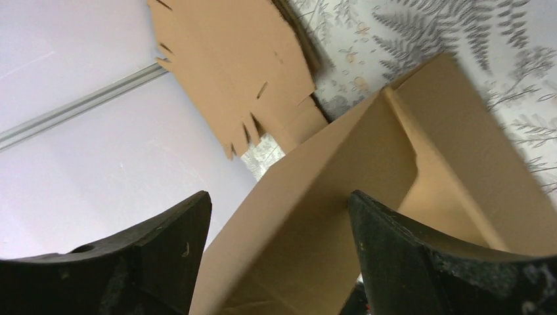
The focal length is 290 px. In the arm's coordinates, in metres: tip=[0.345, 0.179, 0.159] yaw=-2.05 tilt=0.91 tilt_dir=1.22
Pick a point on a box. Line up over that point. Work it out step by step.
Box: at (416, 147)
Where the gripper would land: (298, 182)
Gap right in the image ≈ 0.025 m
Gap up in the image ≈ -0.006 m, after correcting for the viewing angle (in raw pixels, the point is above the landing spot)
Image right, in the arm's axes = (cos(yaw), sin(yaw)) = (cos(-2.05), sin(-2.05)) = (-0.461, -0.887)
Image up, in the arm's axes = (-sin(yaw), cos(yaw)) = (0.887, -0.461)
Move = gap right × image right + gap up × image up = 0.025 × (-0.461, -0.887) + (-0.006) × (0.887, -0.461) = (-0.017, -0.019) m
Target = tip + move = (0.345, 0.179) + (-0.017, -0.019) = (0.328, 0.160) m
Distance to move = √((-0.017)² + (-0.019)²) = 0.025 m
Lined up before moving (within 0.02 m)? 0.025 ≥ 0.02, so no
